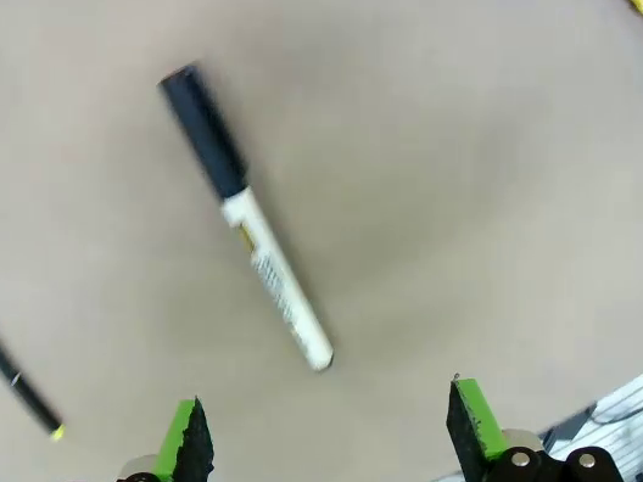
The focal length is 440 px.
Query: Check which of the black cap near (205, 133) and the spot at pixel (208, 278) is farther from the camera. Reply in plain English.
Result: The farther one is the spot at pixel (208, 278).
Query: the spot at pixel (146, 253) vs the spot at pixel (113, 396), which is further away
Reply in plain English.
Result: Probably the spot at pixel (113, 396).
Query: I want the one farther from the camera, the spot at pixel (502, 80) or the spot at pixel (419, 349). Reply in plain English.
Result: The spot at pixel (419, 349) is further away.
Query: For this image, determine the depth of the spot at pixel (56, 46). Reply in plain English.
Result: That's 14.3 cm.
Query: Is the spot at pixel (376, 441) more distant from the camera than 11 cm? True or false?
Result: true
Query: Tell me the distance between the spot at pixel (146, 253) and the spot at pixel (502, 80). Reply in plain English.
Result: Approximately 16.2 cm.
